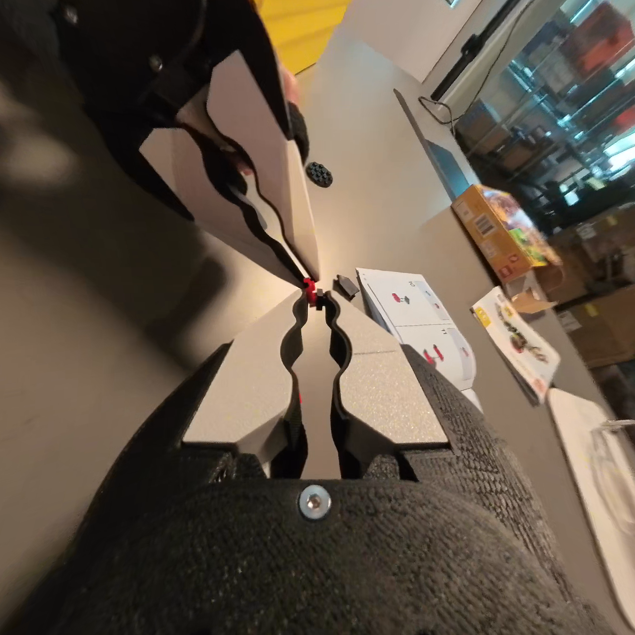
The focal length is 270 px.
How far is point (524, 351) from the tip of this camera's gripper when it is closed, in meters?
0.339

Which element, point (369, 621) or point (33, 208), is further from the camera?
point (33, 208)

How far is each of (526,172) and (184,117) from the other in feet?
16.690

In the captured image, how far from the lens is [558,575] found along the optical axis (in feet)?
0.146

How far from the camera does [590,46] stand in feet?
8.355

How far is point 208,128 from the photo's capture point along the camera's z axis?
0.141 meters

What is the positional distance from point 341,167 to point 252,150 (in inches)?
9.44

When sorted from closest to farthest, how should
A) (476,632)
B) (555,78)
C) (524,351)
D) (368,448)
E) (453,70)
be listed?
(476,632)
(368,448)
(524,351)
(453,70)
(555,78)

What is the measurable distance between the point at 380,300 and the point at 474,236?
28.3 cm

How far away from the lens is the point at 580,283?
2137 mm

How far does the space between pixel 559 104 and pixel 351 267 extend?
15.426ft

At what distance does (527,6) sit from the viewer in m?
2.168

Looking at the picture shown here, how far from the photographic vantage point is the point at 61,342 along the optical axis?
0.130 m

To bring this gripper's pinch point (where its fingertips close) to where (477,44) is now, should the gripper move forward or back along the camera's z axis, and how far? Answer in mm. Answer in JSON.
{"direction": "forward", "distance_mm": 453}

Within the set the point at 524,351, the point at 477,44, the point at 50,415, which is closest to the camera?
the point at 50,415

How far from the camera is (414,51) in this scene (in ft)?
8.444

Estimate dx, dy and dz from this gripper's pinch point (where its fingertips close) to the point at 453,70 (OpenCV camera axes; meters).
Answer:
(0.340, -0.602, 0.511)

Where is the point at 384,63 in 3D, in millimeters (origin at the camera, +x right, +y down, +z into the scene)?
(148, -564, 592)

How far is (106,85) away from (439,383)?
0.183 meters

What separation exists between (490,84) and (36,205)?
4001mm

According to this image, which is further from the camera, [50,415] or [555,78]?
[555,78]

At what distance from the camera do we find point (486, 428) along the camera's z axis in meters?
0.067

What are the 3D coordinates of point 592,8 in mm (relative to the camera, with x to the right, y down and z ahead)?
(2720, -3053, 2635)

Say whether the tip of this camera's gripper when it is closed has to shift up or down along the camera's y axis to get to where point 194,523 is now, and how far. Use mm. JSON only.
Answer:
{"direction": "down", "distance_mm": 50}

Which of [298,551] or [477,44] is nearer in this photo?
[298,551]

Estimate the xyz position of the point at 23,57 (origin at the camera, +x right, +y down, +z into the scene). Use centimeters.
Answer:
(-20.0, -17.8, 18.2)

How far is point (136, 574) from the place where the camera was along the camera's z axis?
0.137 ft
